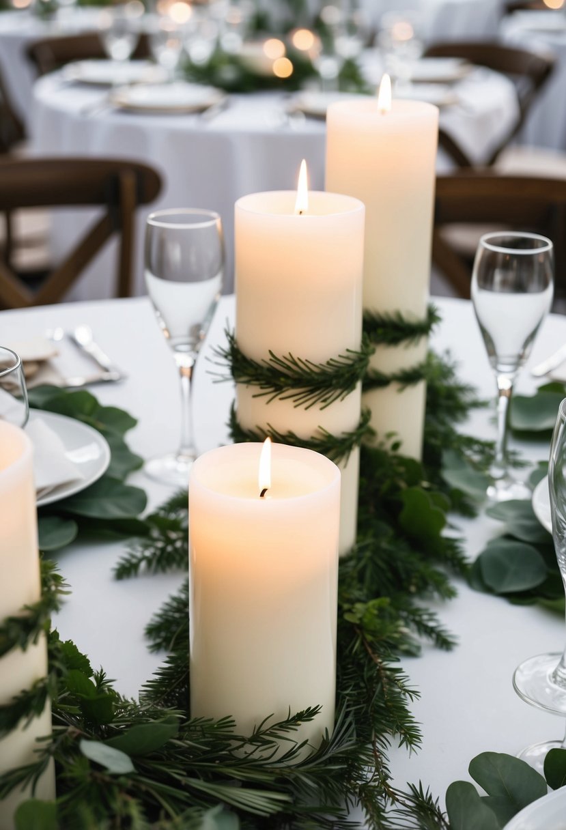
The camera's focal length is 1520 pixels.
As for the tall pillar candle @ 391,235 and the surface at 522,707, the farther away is the tall pillar candle @ 391,235.
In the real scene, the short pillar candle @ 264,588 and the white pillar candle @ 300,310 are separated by 184 mm, point to point.
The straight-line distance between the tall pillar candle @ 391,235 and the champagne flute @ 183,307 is 192 mm.
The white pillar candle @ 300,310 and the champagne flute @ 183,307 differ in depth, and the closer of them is the white pillar candle.
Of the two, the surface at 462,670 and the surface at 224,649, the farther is the surface at 462,670.
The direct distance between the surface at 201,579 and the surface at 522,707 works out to 211 mm.
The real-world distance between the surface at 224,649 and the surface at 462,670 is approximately 178 mm.
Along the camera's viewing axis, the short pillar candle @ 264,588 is 733 mm out.
